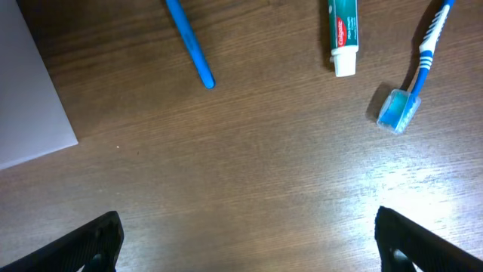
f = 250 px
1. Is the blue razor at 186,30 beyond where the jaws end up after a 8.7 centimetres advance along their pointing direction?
Yes
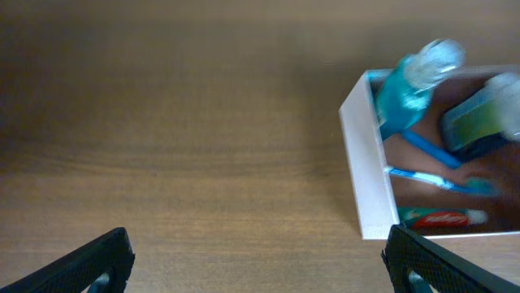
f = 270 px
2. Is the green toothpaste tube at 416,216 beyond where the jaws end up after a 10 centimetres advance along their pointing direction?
Yes
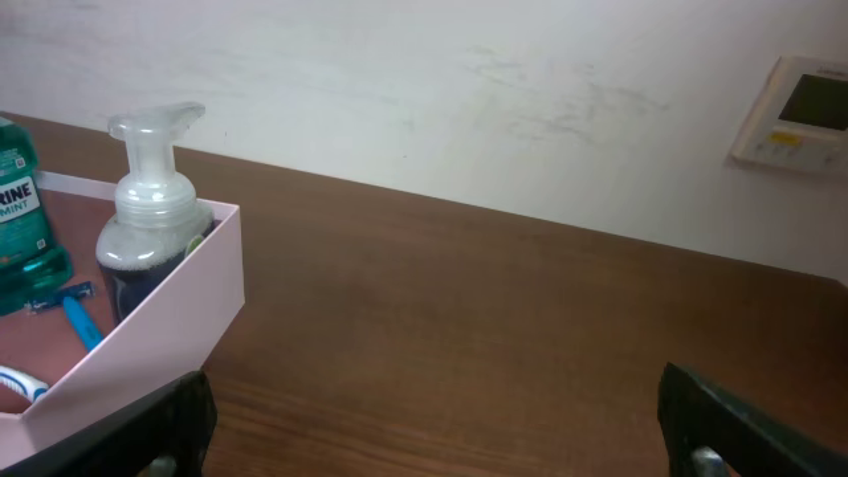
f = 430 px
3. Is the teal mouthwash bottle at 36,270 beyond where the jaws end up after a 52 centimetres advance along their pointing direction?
No
